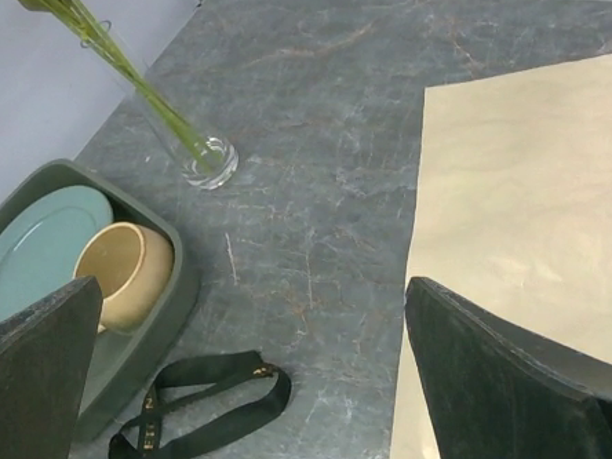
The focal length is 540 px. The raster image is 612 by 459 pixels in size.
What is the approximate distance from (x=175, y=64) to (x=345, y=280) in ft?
1.604

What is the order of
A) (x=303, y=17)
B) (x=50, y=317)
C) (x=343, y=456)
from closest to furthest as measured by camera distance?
(x=50, y=317)
(x=343, y=456)
(x=303, y=17)

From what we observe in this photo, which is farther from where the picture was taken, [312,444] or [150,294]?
[150,294]

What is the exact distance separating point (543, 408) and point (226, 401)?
0.421m

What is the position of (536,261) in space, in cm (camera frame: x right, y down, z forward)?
(17.5, 2.4, 42.6)

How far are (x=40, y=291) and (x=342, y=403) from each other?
0.379 m

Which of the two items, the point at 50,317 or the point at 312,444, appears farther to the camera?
the point at 312,444

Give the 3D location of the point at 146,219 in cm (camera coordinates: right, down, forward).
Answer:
(-16.6, -1.0, 54.9)

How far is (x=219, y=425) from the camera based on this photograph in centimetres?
45.7

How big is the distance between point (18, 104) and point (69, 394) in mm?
772

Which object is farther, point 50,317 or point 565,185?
point 565,185

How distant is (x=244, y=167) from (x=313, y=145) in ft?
0.281

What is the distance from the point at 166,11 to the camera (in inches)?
35.41

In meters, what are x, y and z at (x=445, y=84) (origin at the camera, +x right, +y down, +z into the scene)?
(0.142, -0.148, 0.558)

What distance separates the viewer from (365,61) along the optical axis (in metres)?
0.626

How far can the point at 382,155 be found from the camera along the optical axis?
544 mm

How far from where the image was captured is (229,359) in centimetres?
48.9

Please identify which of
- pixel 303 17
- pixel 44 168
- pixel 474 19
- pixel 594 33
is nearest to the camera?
pixel 594 33

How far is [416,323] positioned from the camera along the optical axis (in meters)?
0.144

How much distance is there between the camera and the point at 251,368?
0.462m

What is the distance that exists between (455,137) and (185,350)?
32.9 centimetres

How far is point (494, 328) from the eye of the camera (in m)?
0.107

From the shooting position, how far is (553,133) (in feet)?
1.569
